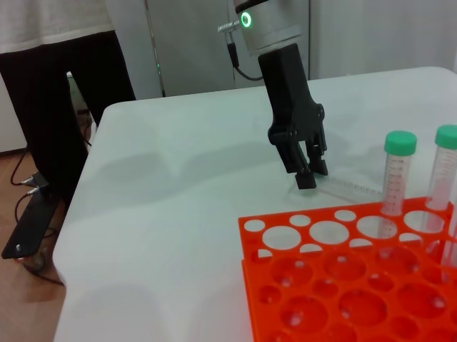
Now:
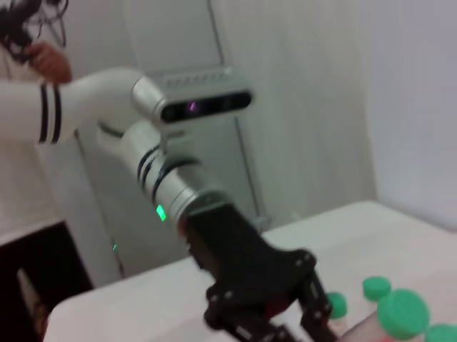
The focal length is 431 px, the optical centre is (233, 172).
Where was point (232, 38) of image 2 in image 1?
out of view
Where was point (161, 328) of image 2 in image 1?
[204, 144]
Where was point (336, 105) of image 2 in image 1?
out of view
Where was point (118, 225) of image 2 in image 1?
[165, 48]
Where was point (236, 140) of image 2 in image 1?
out of view
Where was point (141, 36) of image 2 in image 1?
out of view
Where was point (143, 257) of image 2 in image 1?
[186, 86]
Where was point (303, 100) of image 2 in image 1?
out of view
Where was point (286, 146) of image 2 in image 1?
out of view
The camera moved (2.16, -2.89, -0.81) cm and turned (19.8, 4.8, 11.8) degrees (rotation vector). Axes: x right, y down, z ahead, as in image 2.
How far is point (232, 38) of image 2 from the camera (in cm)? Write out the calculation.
Same point in image 1: out of view, so can't triangulate
Depth ~ 155.6 cm
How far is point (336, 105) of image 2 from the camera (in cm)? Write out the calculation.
Same point in image 1: out of view, so can't triangulate
Depth ~ 97.2 cm
